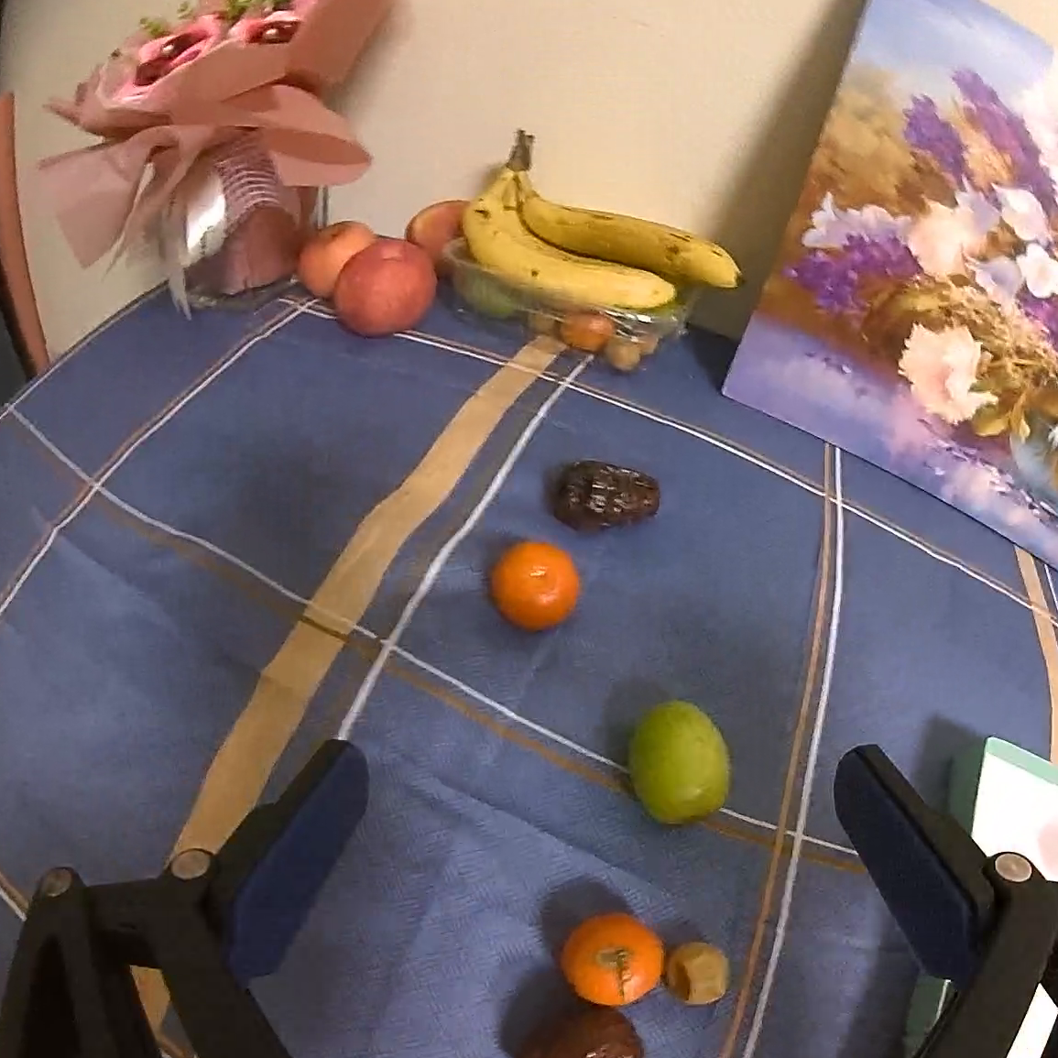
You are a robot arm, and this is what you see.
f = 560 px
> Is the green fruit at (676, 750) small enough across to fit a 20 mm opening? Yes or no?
no
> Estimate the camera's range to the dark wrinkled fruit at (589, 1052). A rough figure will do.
around 135 mm
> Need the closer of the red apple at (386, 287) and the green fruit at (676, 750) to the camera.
the green fruit
